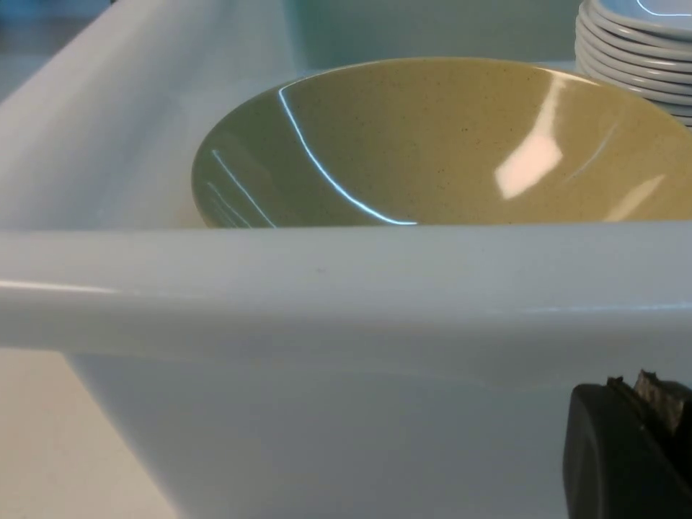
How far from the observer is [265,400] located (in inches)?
7.11

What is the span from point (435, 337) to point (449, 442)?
0.069 metres

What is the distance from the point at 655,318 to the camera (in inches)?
4.79

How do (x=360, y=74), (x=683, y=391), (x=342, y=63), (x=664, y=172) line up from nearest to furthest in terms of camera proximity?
(x=683, y=391)
(x=664, y=172)
(x=360, y=74)
(x=342, y=63)

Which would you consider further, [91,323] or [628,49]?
[628,49]

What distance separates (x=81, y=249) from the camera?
0.146 meters

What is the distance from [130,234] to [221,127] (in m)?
0.174

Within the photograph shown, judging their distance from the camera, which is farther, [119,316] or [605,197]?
[605,197]

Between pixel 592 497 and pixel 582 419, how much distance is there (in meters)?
0.017

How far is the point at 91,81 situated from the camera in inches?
8.66

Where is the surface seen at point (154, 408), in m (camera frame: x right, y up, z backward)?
(-0.054, -0.043, -0.189)

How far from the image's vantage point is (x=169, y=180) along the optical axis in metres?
0.266

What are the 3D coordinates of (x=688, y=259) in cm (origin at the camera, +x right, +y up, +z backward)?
(7.0, 0.0, -13.1)

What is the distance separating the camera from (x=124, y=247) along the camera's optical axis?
0.477ft

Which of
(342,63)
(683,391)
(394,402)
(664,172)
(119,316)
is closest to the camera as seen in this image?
(683,391)

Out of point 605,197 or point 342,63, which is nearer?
point 605,197

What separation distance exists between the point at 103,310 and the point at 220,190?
6.21 inches

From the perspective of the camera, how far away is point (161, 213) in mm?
254

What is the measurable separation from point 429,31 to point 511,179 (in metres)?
0.267

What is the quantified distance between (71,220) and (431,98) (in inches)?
9.47

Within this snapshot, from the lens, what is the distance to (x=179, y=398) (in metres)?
0.185

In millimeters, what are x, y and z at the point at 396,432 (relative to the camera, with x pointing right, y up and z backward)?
(14, -49, -184)

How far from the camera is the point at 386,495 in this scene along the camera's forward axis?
0.686 ft
